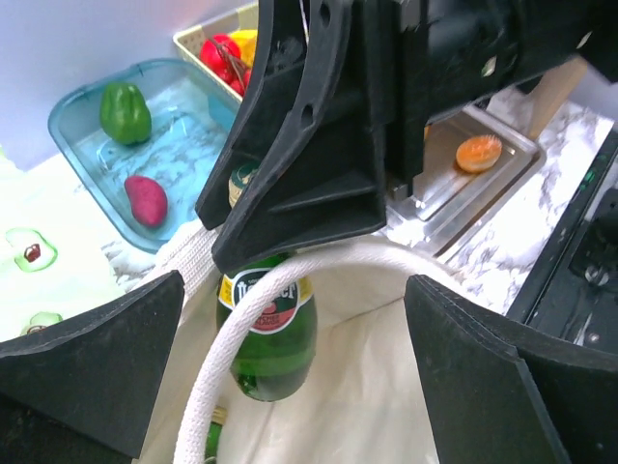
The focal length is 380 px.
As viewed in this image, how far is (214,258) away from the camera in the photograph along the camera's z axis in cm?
16.8

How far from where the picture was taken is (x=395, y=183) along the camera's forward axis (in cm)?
17.3

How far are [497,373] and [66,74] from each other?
704 millimetres

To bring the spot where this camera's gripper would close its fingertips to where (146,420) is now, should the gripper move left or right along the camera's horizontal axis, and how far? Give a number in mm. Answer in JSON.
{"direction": "left", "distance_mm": 45}

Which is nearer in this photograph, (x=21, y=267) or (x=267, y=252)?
(x=267, y=252)

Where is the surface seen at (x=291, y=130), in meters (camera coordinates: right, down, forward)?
(-0.008, -0.040, 0.143)

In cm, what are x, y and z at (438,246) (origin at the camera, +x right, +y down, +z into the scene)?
(19.0, 1.5, 56.4)

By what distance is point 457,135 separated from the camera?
68.4cm

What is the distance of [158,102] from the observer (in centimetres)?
70.1

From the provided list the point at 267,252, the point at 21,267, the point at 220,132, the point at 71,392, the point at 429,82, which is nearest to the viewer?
the point at 71,392

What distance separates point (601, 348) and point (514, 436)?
1.820 ft

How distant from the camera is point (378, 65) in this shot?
0.126 meters

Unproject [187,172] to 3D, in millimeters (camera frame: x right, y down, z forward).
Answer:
(-205, -106, 625)

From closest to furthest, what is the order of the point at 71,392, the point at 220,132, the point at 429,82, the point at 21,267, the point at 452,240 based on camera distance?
1. the point at 71,392
2. the point at 429,82
3. the point at 21,267
4. the point at 452,240
5. the point at 220,132

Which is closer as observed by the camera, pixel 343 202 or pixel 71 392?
pixel 71 392

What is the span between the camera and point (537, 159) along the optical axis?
0.659m

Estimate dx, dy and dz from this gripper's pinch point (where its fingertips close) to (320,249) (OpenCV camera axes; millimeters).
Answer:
(11, -12, 44)

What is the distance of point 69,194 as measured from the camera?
59.6cm

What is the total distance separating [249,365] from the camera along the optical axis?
22.5 centimetres

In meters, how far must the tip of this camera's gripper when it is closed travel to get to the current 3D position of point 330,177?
0.049

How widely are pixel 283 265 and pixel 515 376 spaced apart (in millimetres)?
131

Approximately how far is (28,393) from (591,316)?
0.633 metres

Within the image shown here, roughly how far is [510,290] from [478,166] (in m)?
0.211

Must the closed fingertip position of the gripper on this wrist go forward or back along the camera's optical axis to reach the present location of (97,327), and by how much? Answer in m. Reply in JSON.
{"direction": "back", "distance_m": 0.058}

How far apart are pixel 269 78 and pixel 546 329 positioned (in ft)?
1.698

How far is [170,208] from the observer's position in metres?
0.587

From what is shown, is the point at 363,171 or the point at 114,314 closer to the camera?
the point at 114,314
